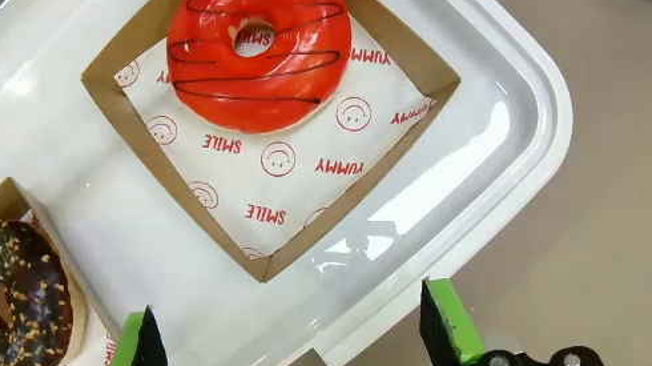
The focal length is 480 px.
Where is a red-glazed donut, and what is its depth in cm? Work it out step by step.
Position in the image: (264, 92)
Opposite edges: (168, 43), (350, 43)
Span in pixels = 350 - 168 = 182 px
True span ~ 8.9 cm
Distance from the camera = focal length * true span / span in pixels = 480 * 8.9 / 182 = 23.5 cm
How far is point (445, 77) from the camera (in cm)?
22.1
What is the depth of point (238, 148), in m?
0.248
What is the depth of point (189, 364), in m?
0.235
